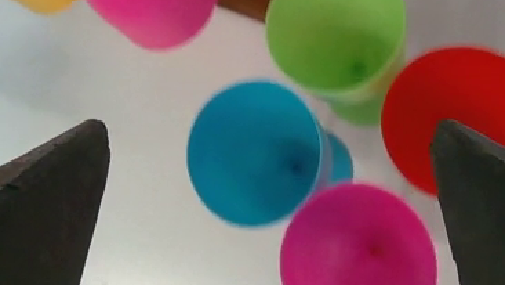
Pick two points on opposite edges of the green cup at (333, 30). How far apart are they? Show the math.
Actual span ≈ 8.6 cm
Opposite edges: (269, 4), (402, 59)
Span in pixels = √((402 − 269)² + (59 − 4)²) = 144 px
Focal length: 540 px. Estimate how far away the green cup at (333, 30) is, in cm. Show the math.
Distance from the camera = focal length × actual span ÷ span in pixels = 540 × 8.6 ÷ 144 = 32.2 cm
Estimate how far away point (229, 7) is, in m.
0.515
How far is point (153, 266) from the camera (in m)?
0.479
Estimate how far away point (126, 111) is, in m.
0.522
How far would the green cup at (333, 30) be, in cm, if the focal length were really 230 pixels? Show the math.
Distance from the camera = focal length × actual span ÷ span in pixels = 230 × 8.6 ÷ 144 = 13.7 cm
